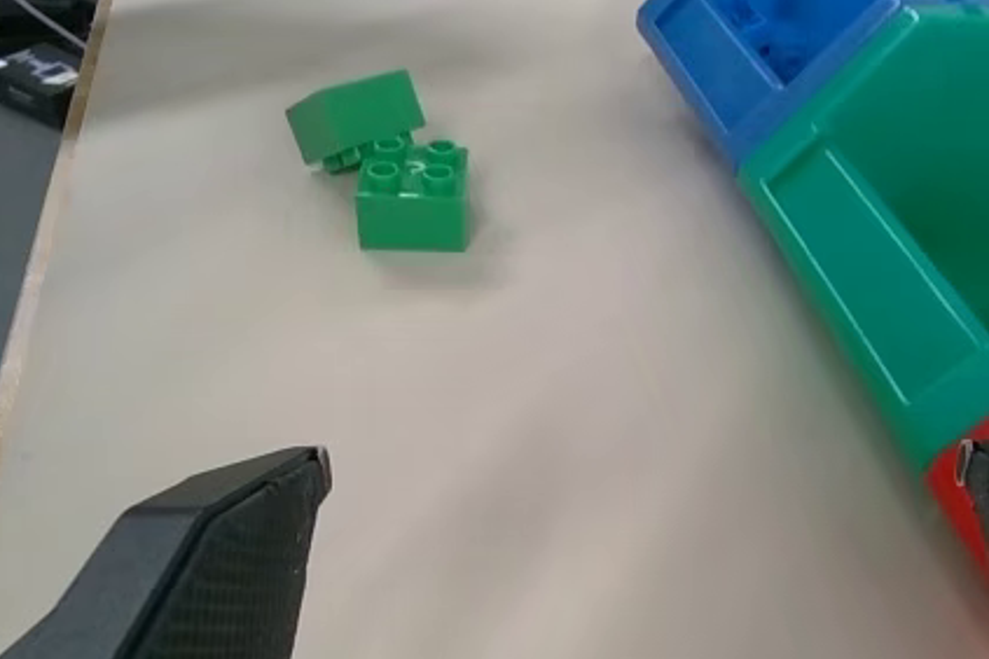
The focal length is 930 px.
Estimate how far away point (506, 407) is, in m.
0.232
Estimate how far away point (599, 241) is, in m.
0.287
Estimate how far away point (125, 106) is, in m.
0.319
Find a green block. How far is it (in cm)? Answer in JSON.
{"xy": [415, 185], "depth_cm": 27.1}
